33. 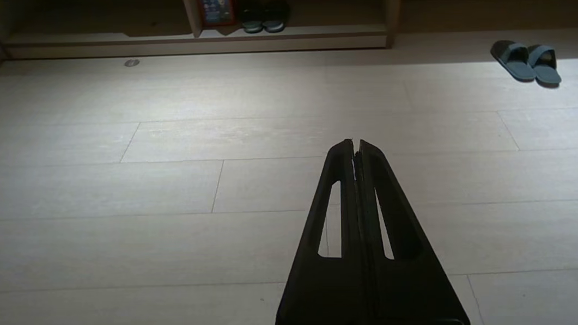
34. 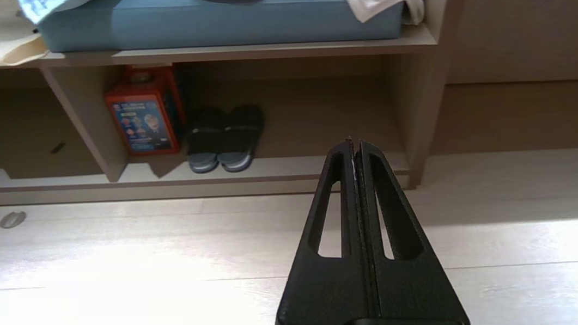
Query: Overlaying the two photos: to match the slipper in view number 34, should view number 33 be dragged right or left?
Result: left
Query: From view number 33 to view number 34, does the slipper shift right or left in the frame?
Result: left
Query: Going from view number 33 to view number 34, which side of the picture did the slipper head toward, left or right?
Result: left
